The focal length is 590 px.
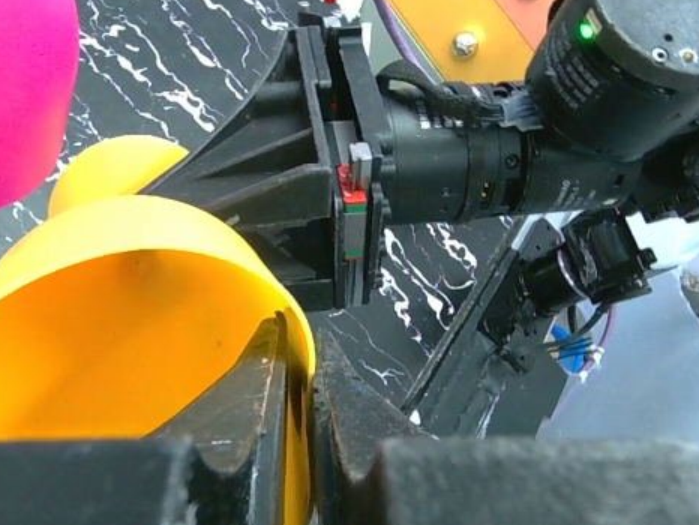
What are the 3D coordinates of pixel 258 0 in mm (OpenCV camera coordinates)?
(-93, -268, 595)

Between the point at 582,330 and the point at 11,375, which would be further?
the point at 582,330

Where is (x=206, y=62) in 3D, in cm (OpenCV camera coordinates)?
(-13.0, -18.2, 52.5)

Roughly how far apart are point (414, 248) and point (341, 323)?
0.412ft

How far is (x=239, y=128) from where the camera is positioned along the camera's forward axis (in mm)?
224

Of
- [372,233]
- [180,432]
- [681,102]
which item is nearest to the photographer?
[180,432]

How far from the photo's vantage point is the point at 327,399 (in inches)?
3.80

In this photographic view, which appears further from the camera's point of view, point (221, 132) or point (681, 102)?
point (221, 132)

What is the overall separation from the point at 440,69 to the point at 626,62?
1.268ft

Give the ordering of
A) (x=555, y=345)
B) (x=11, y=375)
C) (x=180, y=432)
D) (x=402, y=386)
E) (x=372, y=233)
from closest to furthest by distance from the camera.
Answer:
(x=180, y=432)
(x=11, y=375)
(x=372, y=233)
(x=402, y=386)
(x=555, y=345)

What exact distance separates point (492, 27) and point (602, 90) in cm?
34.3

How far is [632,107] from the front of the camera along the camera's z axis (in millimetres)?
183

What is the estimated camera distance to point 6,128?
0.582 feet

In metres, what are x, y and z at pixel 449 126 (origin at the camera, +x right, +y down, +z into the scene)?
(0.038, -0.052, 0.228)

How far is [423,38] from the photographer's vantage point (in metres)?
0.534

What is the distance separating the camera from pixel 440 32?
522 mm

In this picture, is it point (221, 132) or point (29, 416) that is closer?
point (29, 416)

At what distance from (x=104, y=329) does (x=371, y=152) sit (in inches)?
3.91

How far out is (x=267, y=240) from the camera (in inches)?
8.77

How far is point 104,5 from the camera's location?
19.19 inches

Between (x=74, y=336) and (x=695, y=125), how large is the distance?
23.3 cm

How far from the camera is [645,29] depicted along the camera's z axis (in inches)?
6.45

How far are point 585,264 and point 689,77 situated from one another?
0.411 metres
